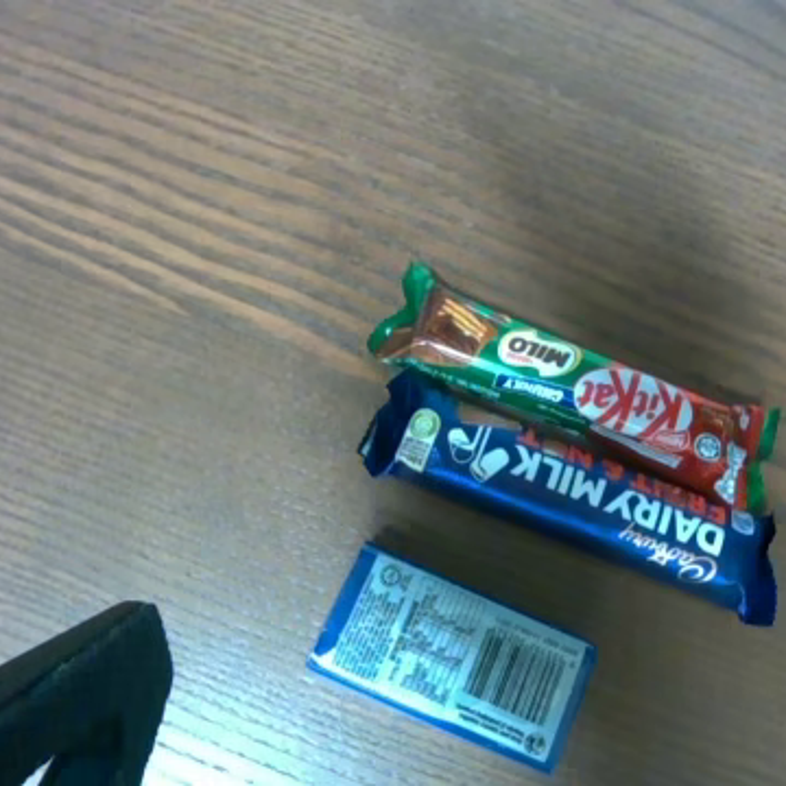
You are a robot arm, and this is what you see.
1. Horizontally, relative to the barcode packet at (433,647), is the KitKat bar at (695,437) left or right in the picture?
right
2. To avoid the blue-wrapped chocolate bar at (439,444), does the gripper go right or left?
right
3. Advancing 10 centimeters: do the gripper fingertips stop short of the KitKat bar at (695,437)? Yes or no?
Yes
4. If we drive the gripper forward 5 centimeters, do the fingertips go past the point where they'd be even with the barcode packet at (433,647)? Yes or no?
No
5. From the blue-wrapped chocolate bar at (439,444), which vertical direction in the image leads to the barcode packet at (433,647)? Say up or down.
down
